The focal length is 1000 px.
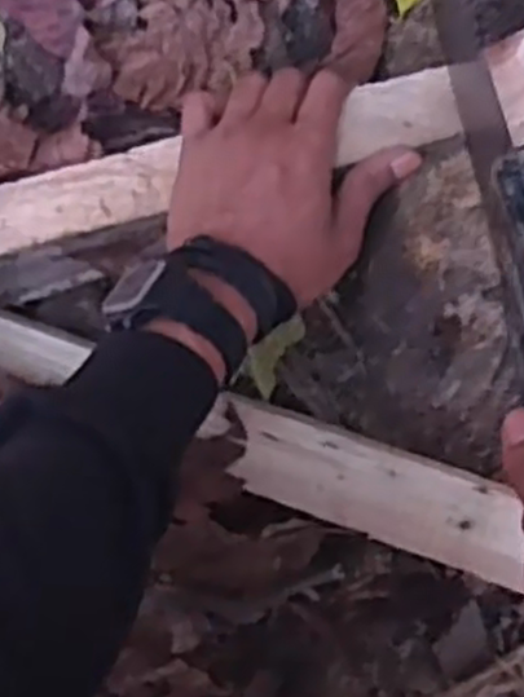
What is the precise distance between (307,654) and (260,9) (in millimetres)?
401

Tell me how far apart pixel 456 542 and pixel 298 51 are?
31.8 cm

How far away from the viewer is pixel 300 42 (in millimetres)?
625

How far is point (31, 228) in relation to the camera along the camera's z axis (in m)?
0.570

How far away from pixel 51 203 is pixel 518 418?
0.995 feet

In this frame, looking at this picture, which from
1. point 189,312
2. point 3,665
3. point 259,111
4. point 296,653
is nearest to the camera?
point 3,665

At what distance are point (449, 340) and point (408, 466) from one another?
0.078 m

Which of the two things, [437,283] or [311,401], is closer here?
[437,283]

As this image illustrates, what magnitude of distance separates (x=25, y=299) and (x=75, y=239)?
84 mm

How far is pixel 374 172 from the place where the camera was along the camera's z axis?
0.536 m

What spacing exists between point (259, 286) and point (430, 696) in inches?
11.26

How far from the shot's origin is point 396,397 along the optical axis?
58.9 centimetres

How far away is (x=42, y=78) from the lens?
0.642 meters

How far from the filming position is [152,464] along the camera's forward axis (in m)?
0.419

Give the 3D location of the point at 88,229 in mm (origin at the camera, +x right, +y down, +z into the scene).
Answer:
(-94, -65, 561)

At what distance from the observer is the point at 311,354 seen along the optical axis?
0.619 m

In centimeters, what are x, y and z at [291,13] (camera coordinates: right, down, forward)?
(1.9, -21.0, 62.5)

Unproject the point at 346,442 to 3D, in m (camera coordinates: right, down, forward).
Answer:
(0.050, 0.055, 0.580)

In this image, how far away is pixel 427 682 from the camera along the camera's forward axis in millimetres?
606

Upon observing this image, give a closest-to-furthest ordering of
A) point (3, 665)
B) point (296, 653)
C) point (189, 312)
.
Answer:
point (3, 665), point (189, 312), point (296, 653)

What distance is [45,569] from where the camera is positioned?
1.204 ft

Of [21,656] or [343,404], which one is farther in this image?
[343,404]

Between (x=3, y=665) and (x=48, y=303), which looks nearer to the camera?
(x=3, y=665)
